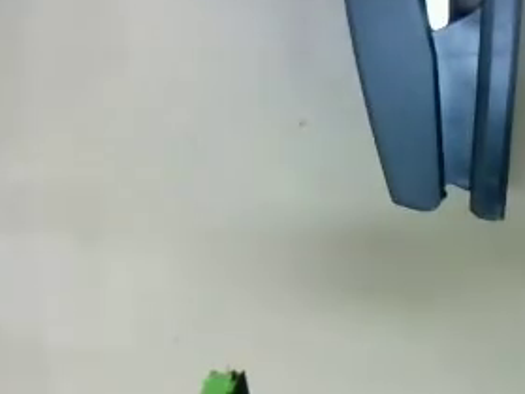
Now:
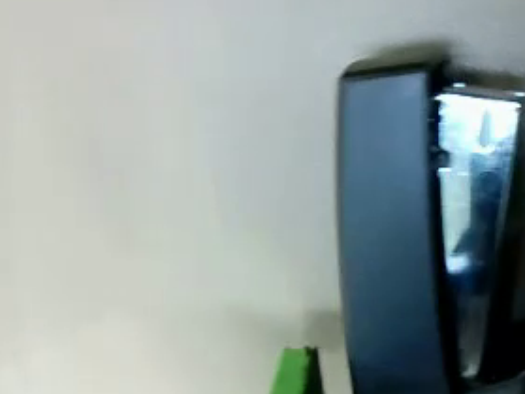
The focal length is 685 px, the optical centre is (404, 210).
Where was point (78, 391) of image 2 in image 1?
[74, 150]
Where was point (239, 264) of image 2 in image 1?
[200, 0]
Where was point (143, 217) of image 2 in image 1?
out of view
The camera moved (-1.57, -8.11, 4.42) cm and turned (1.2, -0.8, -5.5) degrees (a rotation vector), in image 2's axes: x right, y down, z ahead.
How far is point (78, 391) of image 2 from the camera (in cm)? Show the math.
Match in image 1: (74, 150)
Lens distortion: too large to triangulate
Depth ≈ 18.2 cm
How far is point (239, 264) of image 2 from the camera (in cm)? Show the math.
Match in image 1: (200, 0)
Lens distortion: too large to triangulate
Depth ≈ 16.2 cm
